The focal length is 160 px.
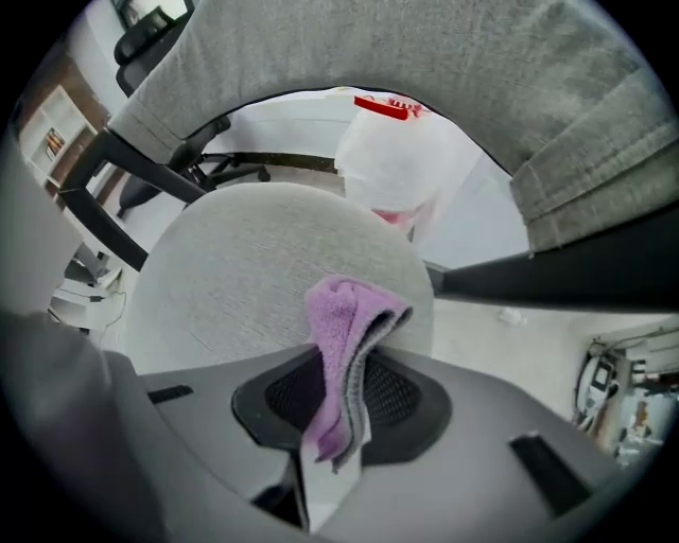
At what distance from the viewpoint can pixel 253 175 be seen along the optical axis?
0.881 m

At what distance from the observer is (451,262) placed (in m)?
0.547

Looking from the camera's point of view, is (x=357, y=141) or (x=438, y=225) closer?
(x=357, y=141)

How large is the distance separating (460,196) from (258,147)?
1.106 meters

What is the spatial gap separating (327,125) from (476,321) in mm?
1056

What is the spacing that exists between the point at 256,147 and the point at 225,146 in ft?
1.041

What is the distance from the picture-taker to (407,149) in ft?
0.890

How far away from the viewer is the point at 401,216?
43.1 centimetres

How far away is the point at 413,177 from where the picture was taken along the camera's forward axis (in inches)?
12.59

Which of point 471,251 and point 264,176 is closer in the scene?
point 471,251

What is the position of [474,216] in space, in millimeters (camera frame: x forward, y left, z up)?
(344, -359, 143)

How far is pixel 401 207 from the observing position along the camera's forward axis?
15.54 inches

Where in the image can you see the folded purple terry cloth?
(340, 329)

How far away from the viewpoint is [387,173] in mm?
317

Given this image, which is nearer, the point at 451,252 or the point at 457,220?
the point at 457,220

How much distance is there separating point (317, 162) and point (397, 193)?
66.1 cm

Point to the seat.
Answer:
[265, 264]

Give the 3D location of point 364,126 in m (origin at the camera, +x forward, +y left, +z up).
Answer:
(0.270, -0.050, 0.304)

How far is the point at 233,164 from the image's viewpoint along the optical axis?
93.5 cm
